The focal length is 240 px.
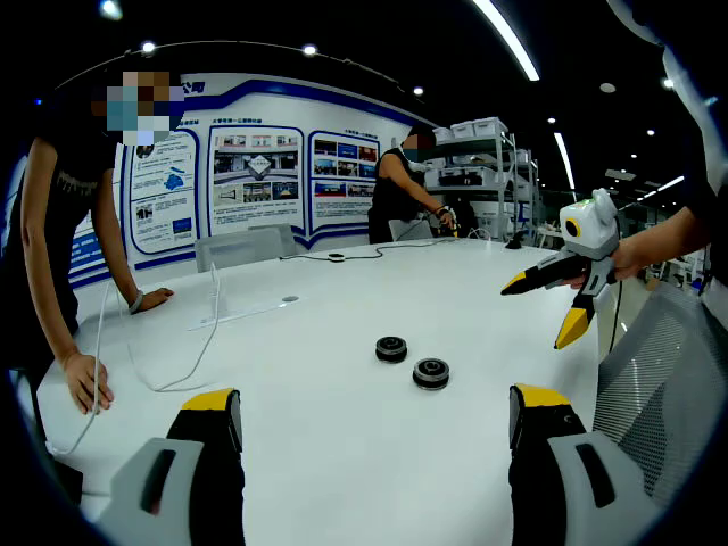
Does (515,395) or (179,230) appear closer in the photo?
(515,395)

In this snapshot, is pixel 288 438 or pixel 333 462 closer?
pixel 333 462

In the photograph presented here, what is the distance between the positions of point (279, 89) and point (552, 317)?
8.682ft

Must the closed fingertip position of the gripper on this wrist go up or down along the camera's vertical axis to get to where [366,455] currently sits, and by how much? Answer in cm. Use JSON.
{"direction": "down", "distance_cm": 9.4}

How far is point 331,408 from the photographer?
0.740ft

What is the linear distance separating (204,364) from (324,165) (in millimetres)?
2360

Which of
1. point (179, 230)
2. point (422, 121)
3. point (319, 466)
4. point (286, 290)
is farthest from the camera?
point (422, 121)

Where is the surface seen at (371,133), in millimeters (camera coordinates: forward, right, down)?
(2482, -4, -1713)

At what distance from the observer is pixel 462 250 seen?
45.85 inches

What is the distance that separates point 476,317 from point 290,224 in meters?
2.106

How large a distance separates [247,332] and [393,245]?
3.511ft

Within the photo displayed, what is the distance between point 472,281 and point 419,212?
1217mm

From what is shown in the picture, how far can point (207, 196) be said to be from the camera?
62.94 inches

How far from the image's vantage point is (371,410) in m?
0.224

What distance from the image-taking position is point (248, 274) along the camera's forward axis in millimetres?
796

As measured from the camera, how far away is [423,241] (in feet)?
4.913

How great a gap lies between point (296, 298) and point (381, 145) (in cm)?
267.4

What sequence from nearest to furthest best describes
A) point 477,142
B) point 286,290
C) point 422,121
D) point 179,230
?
1. point 286,290
2. point 179,230
3. point 477,142
4. point 422,121

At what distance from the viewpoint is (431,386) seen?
24.7 cm

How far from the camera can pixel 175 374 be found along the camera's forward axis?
24.0cm

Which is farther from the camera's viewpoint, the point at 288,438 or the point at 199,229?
the point at 199,229

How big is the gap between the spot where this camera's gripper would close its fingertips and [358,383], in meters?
0.166

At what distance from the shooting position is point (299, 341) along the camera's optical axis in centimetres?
36.1

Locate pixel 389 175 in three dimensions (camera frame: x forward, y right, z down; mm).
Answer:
(1502, 119, -686)

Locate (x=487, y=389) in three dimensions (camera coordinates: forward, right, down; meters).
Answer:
(0.236, 0.135, 0.129)

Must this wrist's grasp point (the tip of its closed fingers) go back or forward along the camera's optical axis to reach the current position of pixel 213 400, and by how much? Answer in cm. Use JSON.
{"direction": "back", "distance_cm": 3.6}

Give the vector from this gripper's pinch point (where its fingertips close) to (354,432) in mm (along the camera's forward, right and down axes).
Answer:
(78, -20, 87)
